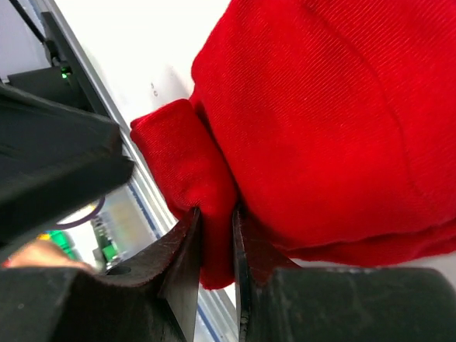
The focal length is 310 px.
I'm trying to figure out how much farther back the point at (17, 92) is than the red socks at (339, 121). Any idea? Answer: 3.9 cm
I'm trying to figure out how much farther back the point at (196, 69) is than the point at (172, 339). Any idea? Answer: 4.8 cm
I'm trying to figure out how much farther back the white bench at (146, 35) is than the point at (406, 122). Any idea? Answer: 10.5 cm
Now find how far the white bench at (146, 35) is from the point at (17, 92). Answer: 8.0 cm
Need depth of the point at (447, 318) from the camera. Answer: 3.0 cm
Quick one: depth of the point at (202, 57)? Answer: 11.5 cm
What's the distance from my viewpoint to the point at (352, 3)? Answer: 7.0 cm
